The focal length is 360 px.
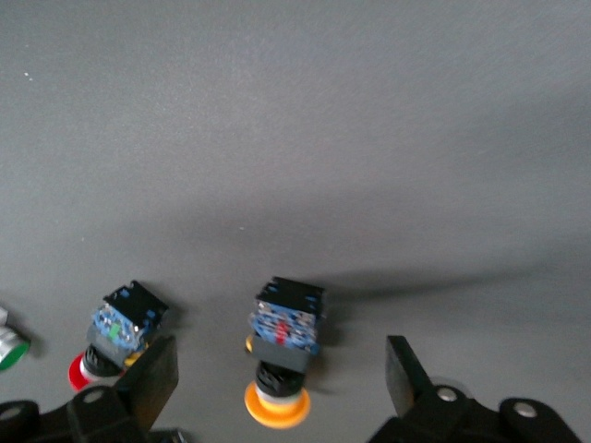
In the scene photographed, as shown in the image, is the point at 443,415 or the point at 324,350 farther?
the point at 324,350

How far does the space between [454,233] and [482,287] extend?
0.032 metres

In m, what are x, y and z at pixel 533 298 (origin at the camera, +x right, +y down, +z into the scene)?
(0.118, 0.038, 0.177)

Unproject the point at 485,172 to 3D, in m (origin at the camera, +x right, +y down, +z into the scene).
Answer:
(0.088, -0.024, 0.166)

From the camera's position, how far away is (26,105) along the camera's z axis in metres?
0.224

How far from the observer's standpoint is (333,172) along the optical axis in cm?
18.5

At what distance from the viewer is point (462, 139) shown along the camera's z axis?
16.5 centimetres

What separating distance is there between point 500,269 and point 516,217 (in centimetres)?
2.8

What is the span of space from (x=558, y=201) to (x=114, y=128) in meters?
0.239

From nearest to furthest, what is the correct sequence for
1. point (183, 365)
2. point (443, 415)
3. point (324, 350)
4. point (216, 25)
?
1. point (443, 415)
2. point (216, 25)
3. point (324, 350)
4. point (183, 365)

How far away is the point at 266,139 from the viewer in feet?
0.622

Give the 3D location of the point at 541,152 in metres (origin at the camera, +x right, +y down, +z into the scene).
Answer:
(0.109, -0.031, 0.158)

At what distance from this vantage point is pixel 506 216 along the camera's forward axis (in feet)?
0.556

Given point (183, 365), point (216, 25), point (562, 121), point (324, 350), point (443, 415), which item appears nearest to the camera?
point (443, 415)

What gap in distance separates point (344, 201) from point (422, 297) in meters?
0.067

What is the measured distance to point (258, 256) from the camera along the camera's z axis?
0.696 ft

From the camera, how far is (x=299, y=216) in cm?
19.8

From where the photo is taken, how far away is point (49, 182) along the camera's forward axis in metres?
0.237

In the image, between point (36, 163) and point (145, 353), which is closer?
point (145, 353)

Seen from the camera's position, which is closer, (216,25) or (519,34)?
(519,34)

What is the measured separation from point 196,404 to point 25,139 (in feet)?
0.716

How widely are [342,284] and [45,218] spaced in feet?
0.689

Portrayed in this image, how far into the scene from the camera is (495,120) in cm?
15.9
